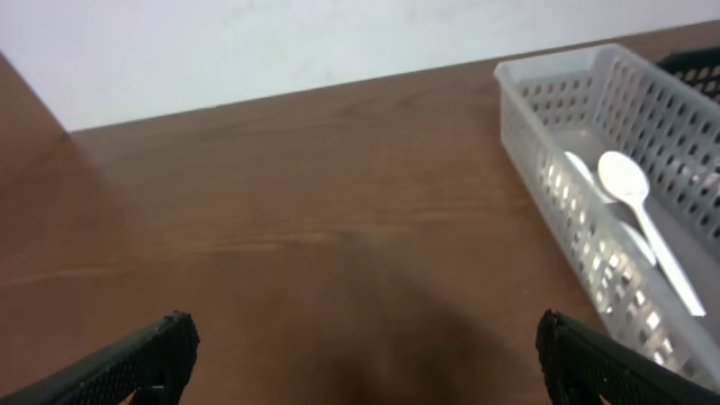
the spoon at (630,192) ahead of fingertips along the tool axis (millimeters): 226
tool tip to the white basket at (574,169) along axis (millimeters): 168
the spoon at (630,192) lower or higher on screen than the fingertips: higher
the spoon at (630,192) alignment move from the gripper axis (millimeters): 241 right, then 63 down
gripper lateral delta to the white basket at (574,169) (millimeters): 148 right
